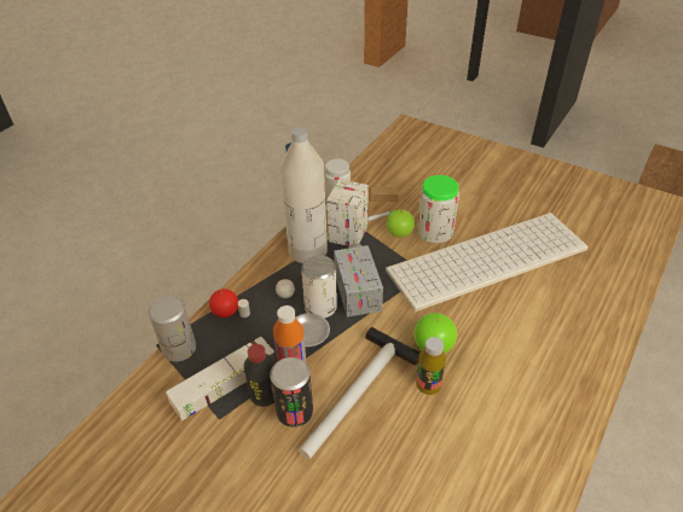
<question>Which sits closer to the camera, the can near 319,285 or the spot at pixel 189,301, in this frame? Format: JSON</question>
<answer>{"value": "can near 319,285"}</answer>
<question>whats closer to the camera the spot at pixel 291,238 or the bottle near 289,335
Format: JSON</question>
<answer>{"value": "bottle near 289,335"}</answer>
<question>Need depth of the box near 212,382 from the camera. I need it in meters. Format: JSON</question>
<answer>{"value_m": 1.09}</answer>
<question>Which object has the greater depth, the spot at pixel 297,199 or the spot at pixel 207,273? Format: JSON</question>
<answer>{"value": "spot at pixel 207,273"}</answer>
